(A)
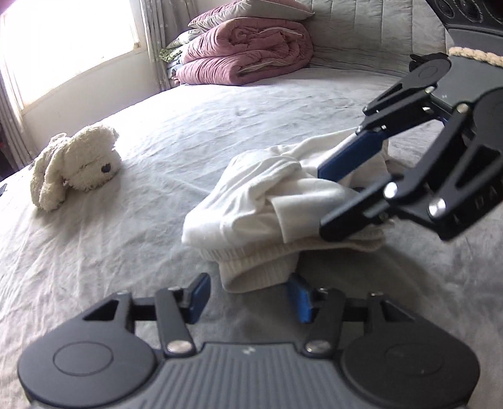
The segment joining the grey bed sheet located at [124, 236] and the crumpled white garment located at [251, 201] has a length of 0.173 m.
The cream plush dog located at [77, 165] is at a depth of 0.339 m.
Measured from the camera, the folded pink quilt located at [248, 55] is 0.854 m away.
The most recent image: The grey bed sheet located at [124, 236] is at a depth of 0.236 m.
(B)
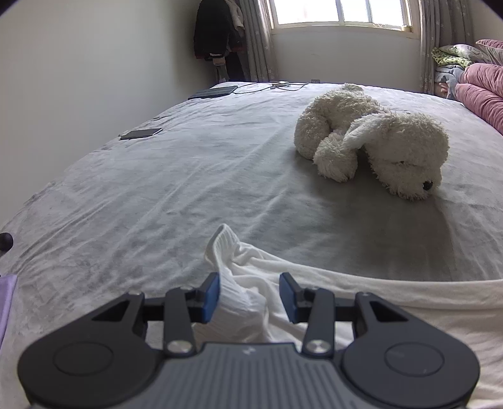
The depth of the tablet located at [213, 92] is 1.214 m.
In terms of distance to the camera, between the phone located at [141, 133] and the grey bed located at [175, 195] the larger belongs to the phone.
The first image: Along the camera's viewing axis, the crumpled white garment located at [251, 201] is 0.144 m out.
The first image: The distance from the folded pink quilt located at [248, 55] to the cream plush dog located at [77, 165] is 0.813 m.
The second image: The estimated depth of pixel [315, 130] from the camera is 0.376 m.
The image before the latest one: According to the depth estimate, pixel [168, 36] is 1.811 m from the camera.
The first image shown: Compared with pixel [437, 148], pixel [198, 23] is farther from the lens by 0.999 m.
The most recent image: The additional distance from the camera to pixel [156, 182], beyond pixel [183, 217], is 0.108 m.
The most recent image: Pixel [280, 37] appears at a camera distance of 1.913 m.
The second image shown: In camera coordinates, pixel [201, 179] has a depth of 0.382 m.
